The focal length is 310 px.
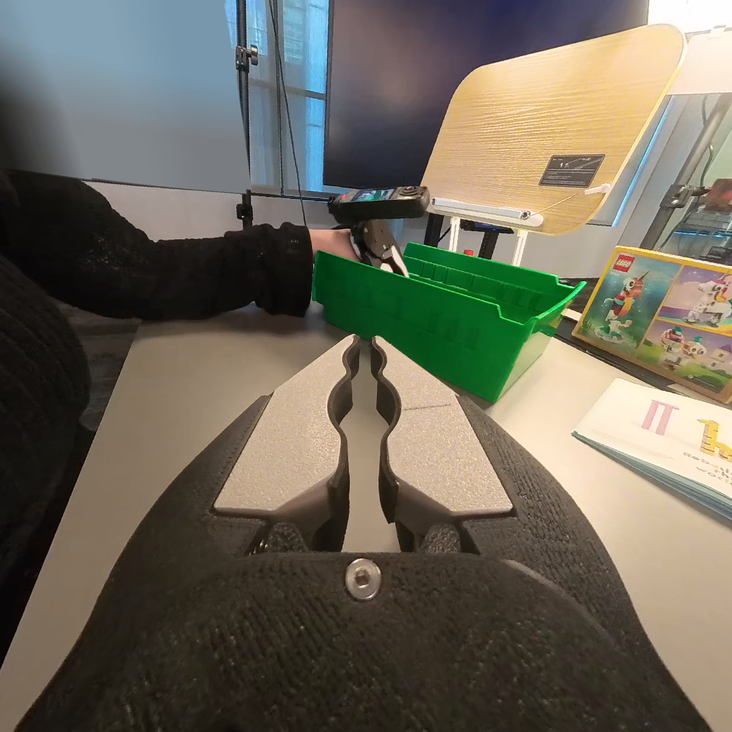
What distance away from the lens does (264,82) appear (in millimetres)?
2168

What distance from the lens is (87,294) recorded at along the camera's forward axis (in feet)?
1.126

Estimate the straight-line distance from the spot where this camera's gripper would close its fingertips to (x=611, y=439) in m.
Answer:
0.267

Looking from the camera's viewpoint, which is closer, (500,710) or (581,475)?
(500,710)

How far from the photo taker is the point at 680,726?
0.039 metres

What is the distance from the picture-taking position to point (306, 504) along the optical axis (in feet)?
0.219

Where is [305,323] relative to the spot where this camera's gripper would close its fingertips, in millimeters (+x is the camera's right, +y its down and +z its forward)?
(-88, -48, 293)

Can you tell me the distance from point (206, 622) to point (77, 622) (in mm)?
161

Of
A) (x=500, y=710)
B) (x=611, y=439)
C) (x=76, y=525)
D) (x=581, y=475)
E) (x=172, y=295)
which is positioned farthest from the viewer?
(x=172, y=295)

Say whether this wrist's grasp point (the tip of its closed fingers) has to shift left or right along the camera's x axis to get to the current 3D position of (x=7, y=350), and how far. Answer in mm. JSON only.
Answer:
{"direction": "left", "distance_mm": 208}

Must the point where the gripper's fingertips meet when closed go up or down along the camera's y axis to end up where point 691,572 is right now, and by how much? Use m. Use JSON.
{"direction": "down", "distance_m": 0.139}

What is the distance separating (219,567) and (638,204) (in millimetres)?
5831

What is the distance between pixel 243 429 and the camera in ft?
0.277

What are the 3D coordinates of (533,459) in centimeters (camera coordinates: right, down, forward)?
(4.1, 2.3, 7.6)

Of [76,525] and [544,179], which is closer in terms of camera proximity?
[76,525]

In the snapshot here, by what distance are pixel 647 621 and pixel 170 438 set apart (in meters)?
0.318

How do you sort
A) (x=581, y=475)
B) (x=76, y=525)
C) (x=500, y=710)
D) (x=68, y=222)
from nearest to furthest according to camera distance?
(x=500, y=710)
(x=76, y=525)
(x=581, y=475)
(x=68, y=222)

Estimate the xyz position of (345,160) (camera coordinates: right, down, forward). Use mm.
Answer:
(-88, -867, 1297)

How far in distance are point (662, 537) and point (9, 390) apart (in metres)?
0.412

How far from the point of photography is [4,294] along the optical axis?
19.4 cm

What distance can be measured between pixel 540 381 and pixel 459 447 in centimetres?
34.6

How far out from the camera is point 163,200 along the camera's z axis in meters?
2.221

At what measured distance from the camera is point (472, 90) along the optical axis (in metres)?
0.540

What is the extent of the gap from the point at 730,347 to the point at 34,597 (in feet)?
2.057

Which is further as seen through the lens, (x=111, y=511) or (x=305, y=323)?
(x=305, y=323)

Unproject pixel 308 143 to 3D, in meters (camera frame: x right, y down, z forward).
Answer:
(-0.457, -1.771, 2.448)

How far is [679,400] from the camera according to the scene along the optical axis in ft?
1.118
